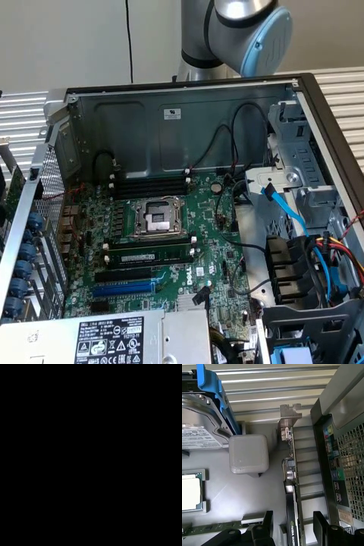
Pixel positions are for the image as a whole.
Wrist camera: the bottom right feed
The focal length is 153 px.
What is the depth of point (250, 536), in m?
0.100
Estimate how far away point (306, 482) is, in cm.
26.0
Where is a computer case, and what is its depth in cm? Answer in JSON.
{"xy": [359, 460], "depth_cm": 17.3}
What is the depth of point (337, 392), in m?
0.176
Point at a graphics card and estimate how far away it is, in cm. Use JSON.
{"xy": [291, 480], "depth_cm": 17.3}
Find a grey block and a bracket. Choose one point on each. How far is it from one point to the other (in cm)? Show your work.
Grey block: pixel (248, 454), depth ≈ 11.0 cm
Bracket: pixel (288, 413), depth ≈ 13.1 cm
Gap in the image plane ≈ 4.7 cm
Depth gap = 13.1 - 11.0 = 2.1 cm
Distance = √(gap in the image plane² + depth gap²) = √(4.7² + 2.1²) = 5.1 cm
